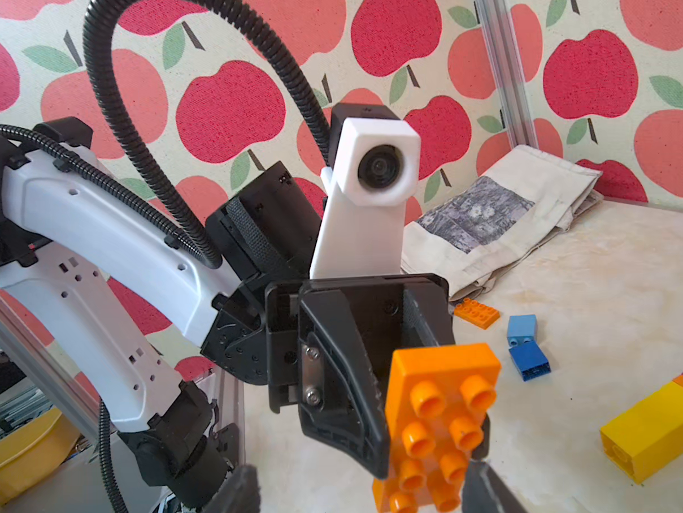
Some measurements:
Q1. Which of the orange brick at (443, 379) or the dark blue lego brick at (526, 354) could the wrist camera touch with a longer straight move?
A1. the dark blue lego brick

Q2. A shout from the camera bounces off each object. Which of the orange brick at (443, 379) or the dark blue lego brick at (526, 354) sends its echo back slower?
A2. the dark blue lego brick

